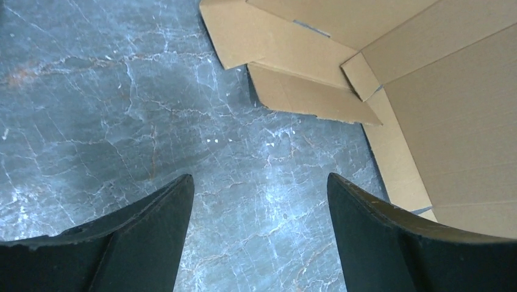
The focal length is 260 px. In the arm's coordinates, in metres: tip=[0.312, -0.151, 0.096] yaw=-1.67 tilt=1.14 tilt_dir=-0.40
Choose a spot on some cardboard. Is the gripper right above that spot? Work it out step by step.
Cardboard: at (426, 83)
Spot straight below the gripper: (203, 183)
Error right in the image ≈ 0.244 m
Error up in the image ≈ 0.119 m
Image right, in the arm's axes = (cos(yaw), sin(yaw)) = (cos(-1.67), sin(-1.67)) = (-0.099, -0.995)
Image up, in the arm's axes = (-sin(yaw), cos(yaw)) = (0.995, -0.099)
Move = error right × image right + error up × image up = 0.244 × (-0.099, -0.995) + 0.119 × (0.995, -0.099) = (0.094, -0.255) m
Goal = tip + move = (0.312, -0.151) + (0.094, -0.255) = (0.406, -0.406) m
Length of the move = √(0.094² + (-0.255)²) = 0.272 m
Lined up (within 0.02 m)? 0.272 ≥ 0.02, so no
